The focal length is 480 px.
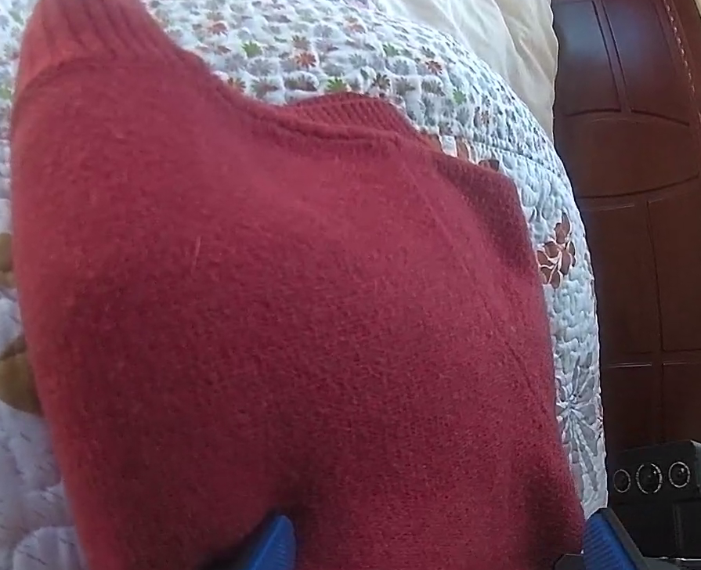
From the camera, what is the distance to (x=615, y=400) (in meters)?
0.87

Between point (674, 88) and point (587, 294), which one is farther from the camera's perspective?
point (674, 88)

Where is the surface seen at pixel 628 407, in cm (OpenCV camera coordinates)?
(57.2, 23.7, 85.2)

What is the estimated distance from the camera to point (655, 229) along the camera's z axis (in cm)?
84.2

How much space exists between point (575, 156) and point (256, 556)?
1.02 m

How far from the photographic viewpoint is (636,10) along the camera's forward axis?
85.7cm

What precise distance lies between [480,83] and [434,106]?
0.227 ft

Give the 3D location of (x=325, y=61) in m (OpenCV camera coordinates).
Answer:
(-0.021, -0.145, 0.287)

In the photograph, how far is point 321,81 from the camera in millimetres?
282

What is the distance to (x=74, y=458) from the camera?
9.2 cm

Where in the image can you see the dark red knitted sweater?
(281, 293)

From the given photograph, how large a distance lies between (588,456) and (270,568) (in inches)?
20.48

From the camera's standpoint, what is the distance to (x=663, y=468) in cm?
25.0

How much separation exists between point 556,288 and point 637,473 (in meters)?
0.21

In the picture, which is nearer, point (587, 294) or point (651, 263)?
point (587, 294)

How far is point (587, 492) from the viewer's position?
0.48m

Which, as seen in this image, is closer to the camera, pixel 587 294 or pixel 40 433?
pixel 40 433

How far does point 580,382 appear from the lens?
0.49m
